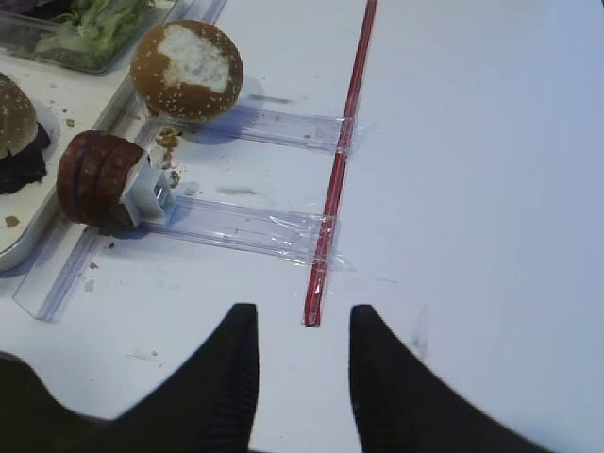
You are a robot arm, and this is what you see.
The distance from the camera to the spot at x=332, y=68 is 45.4cm.
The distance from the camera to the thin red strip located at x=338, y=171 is 37.7cm.
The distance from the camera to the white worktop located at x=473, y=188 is 36.9cm.
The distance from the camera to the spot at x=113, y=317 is 29.8cm.
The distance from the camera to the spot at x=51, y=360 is 28.2cm.
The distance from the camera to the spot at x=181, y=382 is 8.0cm.
